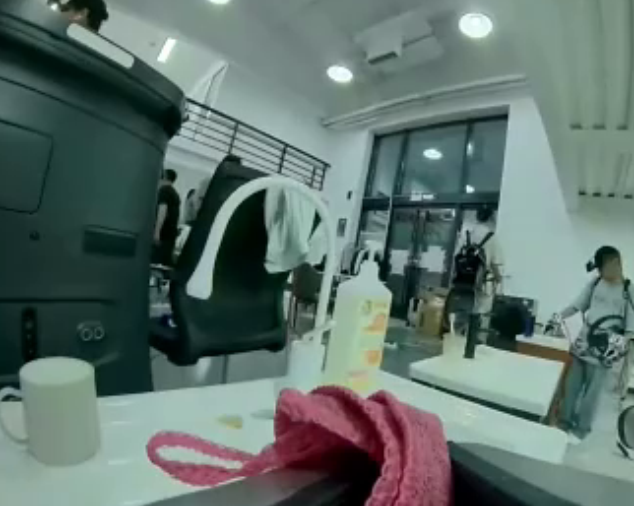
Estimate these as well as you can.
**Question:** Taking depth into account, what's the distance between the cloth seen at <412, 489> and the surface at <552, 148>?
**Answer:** 11.5 ft

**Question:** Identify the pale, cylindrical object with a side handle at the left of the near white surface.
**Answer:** It is a mug.

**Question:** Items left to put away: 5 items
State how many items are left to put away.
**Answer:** 5 items

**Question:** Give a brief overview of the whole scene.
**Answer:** A pink cloth is held in front of a white table with a mug and a bottle on it. Behind it are a dark office chair, a large black object and more furniture in a bright, high-ceilinged room. Several people are in the background, near a railing and tall glass doors.

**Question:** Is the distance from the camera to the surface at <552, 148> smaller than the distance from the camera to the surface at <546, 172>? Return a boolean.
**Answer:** true

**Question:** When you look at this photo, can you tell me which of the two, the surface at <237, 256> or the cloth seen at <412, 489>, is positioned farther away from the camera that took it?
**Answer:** the surface at <237, 256>

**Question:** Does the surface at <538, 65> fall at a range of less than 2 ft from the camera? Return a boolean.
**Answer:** false

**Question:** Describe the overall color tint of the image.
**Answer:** Cool, slightly greenish tint.

